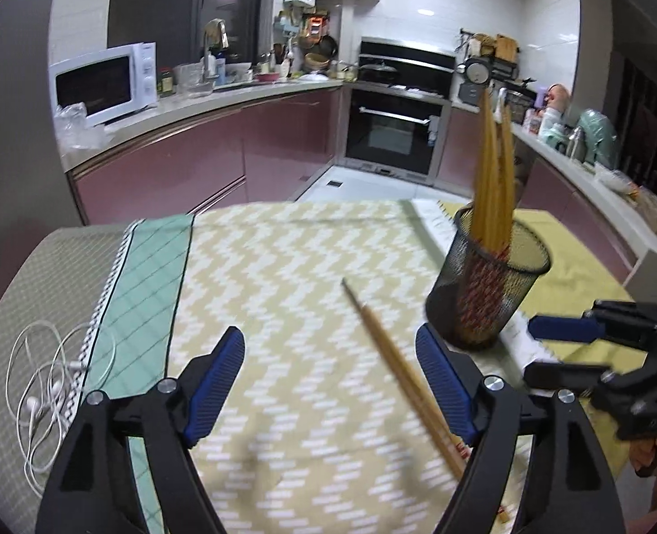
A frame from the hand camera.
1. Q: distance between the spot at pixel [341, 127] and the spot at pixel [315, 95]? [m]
Around 0.613 m
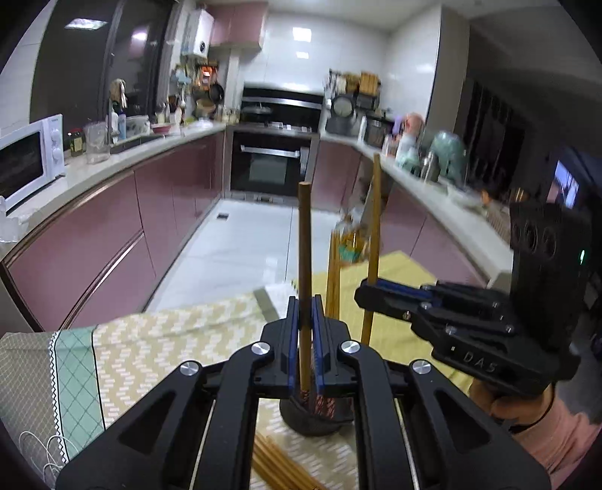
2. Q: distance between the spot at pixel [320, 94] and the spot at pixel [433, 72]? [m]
Around 1.351 m
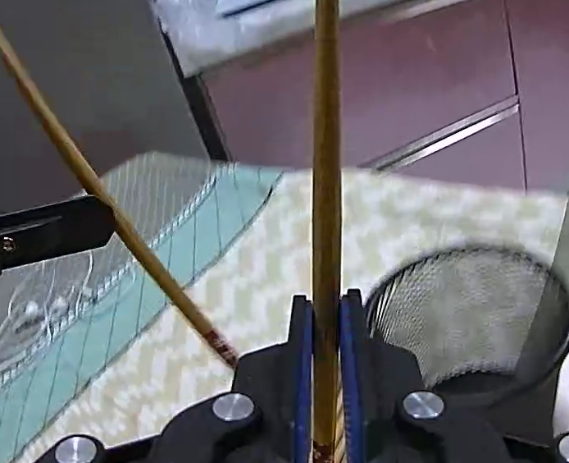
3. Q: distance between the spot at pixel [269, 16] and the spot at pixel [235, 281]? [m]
Around 0.662 m
